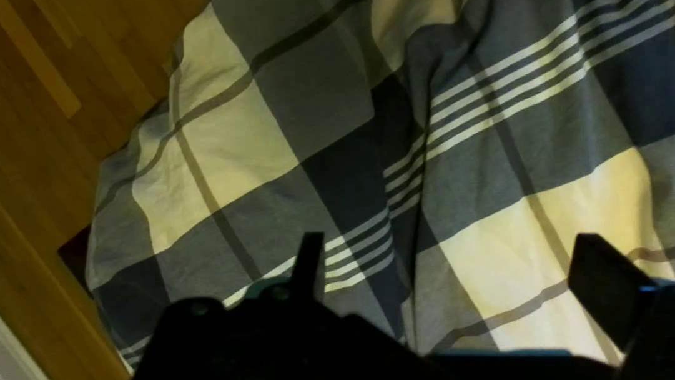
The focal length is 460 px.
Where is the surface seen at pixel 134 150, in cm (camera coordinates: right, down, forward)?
(-19.5, -3.7, 45.3)

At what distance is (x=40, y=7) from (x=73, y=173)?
0.43m

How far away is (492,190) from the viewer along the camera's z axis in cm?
32.6

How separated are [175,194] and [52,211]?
3.943 ft

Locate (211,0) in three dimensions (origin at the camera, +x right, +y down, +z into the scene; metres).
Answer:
(-0.100, -0.151, 0.376)

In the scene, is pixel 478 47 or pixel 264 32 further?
pixel 264 32

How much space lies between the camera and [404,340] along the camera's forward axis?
0.36 metres

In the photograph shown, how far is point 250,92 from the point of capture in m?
0.36

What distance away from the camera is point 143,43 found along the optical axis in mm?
1158

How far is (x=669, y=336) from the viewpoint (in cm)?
8.8

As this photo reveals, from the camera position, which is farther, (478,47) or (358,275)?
(358,275)

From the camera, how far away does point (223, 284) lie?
378 millimetres

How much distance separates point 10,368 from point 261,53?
1630mm

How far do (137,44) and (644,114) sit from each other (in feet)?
3.79

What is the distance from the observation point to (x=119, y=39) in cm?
117.2

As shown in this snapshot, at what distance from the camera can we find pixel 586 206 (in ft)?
1.02

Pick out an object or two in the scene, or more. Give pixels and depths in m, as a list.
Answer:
- floor (24, 150): 1.337 m

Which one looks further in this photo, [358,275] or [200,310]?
[358,275]
